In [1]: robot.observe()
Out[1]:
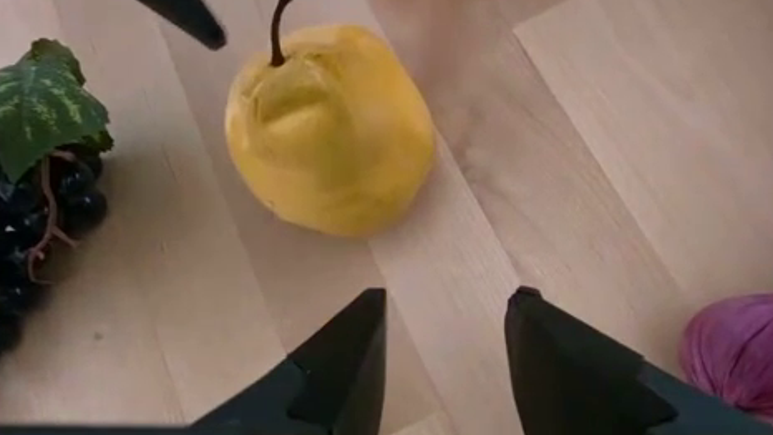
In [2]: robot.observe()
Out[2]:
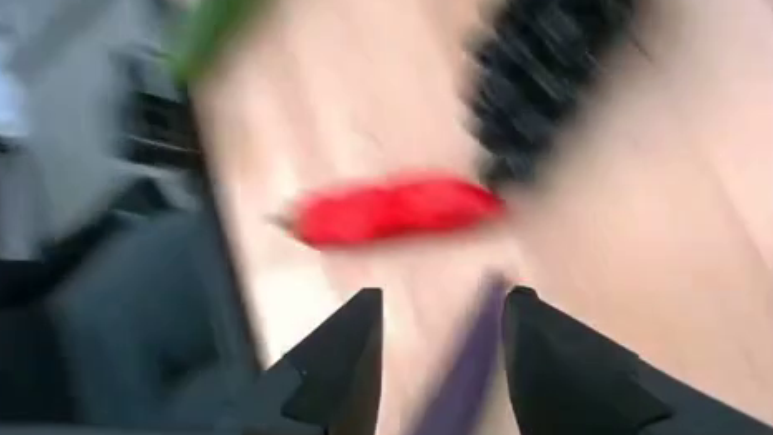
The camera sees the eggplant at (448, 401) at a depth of 27.1 cm.
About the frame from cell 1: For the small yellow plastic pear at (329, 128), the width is 6.8 cm.
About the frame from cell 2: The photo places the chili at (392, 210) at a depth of 28.6 cm.
